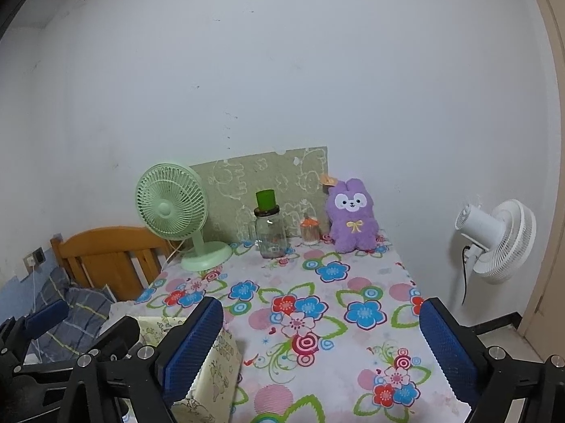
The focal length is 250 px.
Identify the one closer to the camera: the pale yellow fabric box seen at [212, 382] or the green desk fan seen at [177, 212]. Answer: The pale yellow fabric box.
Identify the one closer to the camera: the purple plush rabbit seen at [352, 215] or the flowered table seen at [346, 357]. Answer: The flowered table.
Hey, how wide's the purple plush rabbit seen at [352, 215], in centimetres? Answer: 12.9 cm.
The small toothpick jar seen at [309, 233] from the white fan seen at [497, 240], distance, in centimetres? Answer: 59.7 cm.
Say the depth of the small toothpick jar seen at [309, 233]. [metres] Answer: 0.746 m.
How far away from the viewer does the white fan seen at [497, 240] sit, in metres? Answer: 0.639 m.
